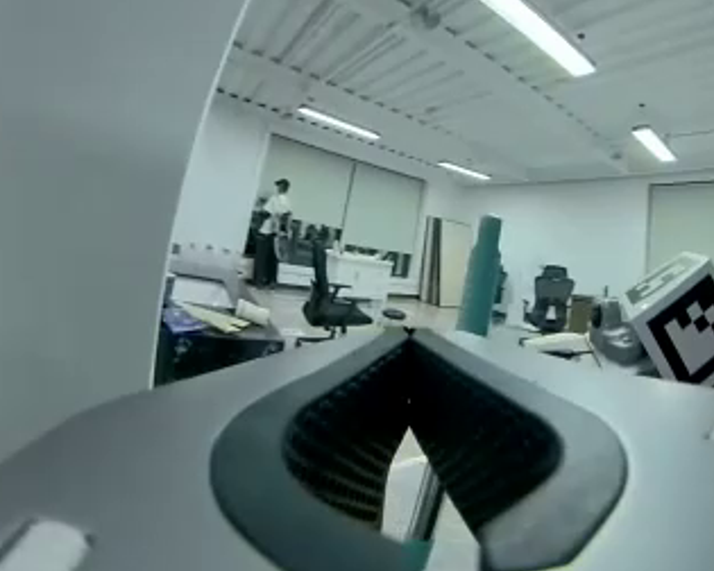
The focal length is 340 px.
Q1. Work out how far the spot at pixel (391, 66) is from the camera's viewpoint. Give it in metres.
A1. 2.856 m

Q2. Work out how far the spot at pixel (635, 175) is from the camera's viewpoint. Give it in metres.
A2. 3.582 m

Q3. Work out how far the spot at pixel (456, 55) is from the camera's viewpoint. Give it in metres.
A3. 2.182 m

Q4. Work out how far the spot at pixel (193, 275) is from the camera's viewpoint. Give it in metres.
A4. 1.478 m

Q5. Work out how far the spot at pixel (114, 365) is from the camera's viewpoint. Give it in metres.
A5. 0.263 m

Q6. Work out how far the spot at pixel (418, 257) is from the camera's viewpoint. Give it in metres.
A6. 5.356 m

